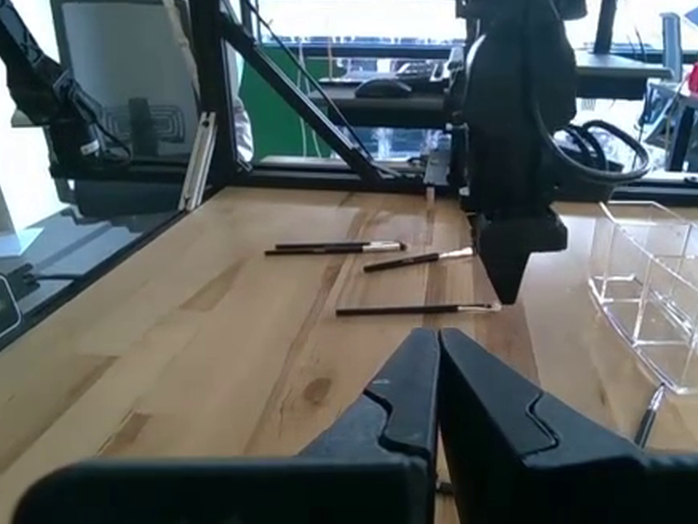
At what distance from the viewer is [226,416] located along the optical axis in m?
0.33

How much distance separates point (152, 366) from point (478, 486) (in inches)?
13.76

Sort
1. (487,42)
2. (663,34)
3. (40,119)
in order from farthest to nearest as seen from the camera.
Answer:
(663,34) > (40,119) > (487,42)

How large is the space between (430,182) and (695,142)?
2.47 meters

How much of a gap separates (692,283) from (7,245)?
2.91 m

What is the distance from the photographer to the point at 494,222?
0.31m

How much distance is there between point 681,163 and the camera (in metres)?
2.44

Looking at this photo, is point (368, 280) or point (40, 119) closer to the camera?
point (368, 280)

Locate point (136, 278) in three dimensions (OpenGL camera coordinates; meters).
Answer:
(-0.198, -0.016, -0.508)

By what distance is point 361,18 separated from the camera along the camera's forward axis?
2828mm

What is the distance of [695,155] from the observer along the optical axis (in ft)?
8.92

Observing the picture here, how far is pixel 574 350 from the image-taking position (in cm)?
38.1

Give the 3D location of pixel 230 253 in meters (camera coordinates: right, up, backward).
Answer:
(-0.122, 0.009, -0.558)

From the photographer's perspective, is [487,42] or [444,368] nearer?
[444,368]

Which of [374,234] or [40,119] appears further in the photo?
[40,119]

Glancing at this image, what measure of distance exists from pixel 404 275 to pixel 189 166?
0.36 metres

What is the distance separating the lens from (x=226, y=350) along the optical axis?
0.40m

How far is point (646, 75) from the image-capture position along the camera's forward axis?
39.79 inches

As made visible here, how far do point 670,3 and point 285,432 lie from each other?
3.44m

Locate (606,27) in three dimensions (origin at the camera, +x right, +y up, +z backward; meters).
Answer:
(0.728, 0.663, -1.400)

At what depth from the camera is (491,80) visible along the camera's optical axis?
0.884 feet

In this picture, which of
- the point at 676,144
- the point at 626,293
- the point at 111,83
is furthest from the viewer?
the point at 676,144

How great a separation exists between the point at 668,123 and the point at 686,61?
0.56 meters
